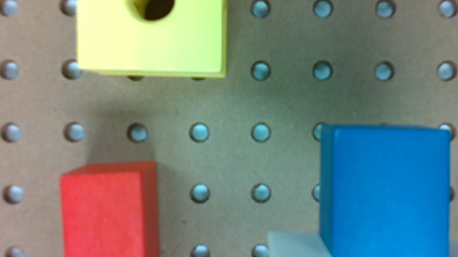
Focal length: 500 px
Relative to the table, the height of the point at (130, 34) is three centimetres.
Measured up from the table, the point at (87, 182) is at three centimetres.
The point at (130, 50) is three centimetres above the table.
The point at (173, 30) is three centimetres above the table.
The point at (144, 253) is three centimetres above the table.
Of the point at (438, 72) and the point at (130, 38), the point at (438, 72) is lower.
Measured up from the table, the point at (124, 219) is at three centimetres.
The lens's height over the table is twenty centimetres.
